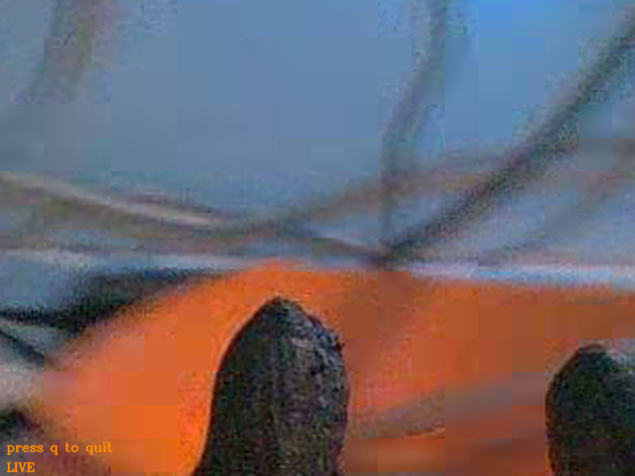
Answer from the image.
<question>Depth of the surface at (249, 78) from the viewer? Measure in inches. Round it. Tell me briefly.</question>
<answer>That's 17 in.</answer>
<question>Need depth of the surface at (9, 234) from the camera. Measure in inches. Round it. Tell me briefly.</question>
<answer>The surface at (9, 234) sits about 18 in away.</answer>
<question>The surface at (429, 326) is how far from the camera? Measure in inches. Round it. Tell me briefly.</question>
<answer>Roughly 13 in from the viewpoint.</answer>
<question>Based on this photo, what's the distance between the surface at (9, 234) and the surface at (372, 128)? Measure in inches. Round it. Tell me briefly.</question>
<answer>Around 8 in.</answer>
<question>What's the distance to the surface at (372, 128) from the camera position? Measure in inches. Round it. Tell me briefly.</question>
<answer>Close to 17 in.</answer>
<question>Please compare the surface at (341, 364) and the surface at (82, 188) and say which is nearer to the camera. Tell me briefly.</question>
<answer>The surface at (341, 364) is nearer the lens.</answer>
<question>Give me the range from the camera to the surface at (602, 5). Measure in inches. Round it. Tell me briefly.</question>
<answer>I'd estimate 16 in.</answer>
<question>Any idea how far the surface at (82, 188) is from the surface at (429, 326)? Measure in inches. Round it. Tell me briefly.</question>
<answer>That's roughly 8 in.</answer>
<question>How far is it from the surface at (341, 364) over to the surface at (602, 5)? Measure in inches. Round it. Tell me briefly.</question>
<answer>14 in</answer>
